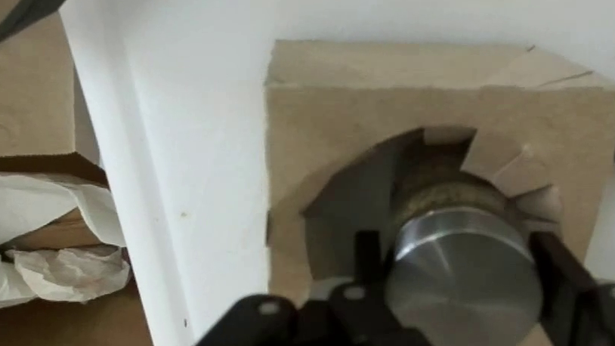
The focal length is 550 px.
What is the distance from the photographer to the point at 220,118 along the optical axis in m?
0.24

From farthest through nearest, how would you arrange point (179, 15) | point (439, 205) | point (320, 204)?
1. point (179, 15)
2. point (320, 204)
3. point (439, 205)

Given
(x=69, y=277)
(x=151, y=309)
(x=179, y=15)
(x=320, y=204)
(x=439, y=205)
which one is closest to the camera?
(x=439, y=205)

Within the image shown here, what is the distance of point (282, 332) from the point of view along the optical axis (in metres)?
0.11

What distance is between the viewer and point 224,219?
0.852 feet

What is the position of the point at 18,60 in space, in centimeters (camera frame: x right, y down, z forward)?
(-20.2, -7.9, 41.3)

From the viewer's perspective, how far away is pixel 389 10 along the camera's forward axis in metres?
0.23

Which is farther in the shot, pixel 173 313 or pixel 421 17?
pixel 173 313

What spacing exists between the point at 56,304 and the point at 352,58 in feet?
1.57

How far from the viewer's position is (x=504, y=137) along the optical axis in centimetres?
16.4

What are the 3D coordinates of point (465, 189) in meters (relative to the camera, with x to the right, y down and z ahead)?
(0.046, 0.005, 0.158)

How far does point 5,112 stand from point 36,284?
0.18 meters

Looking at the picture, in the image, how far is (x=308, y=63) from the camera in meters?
0.19

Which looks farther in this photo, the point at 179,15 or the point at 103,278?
the point at 103,278

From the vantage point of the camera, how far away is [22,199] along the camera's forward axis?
472 millimetres

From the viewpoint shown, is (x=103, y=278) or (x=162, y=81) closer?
(x=162, y=81)

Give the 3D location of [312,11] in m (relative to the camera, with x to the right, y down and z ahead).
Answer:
(0.002, -0.064, 0.225)

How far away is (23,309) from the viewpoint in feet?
1.78

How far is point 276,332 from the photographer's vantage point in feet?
0.36

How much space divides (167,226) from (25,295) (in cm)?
29.9

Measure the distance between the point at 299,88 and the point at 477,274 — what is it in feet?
0.23

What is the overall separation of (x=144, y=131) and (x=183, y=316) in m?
0.10

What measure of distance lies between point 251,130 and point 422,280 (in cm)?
12.4
